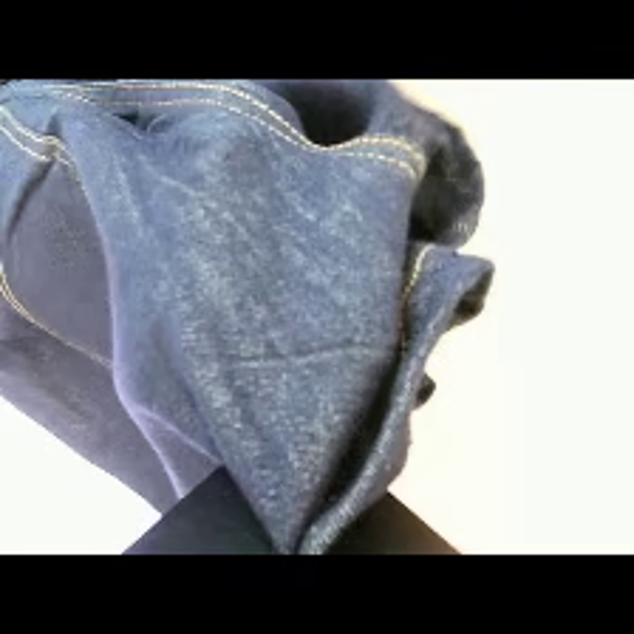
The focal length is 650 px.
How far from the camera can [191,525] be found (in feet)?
0.432

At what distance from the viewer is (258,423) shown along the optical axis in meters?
0.139

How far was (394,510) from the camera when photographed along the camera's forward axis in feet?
0.461

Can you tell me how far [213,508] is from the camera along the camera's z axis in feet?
0.453

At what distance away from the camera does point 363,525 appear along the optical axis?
5.19 inches

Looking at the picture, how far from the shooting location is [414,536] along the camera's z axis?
0.132m

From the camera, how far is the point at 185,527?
0.429 feet
